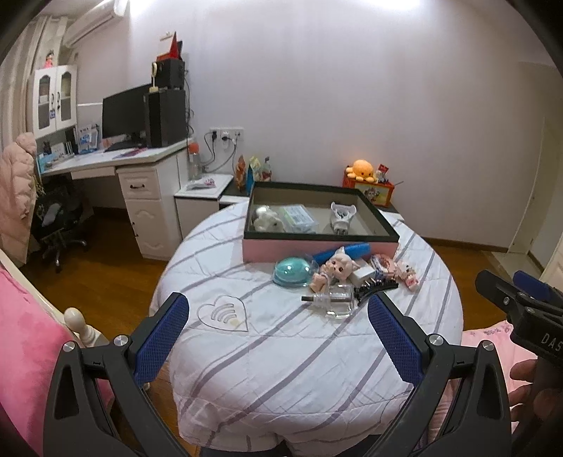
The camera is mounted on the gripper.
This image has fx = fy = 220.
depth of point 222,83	1.19m
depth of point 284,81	1.16m
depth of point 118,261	1.28m
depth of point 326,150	1.40m
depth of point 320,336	0.24m
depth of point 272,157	1.45m
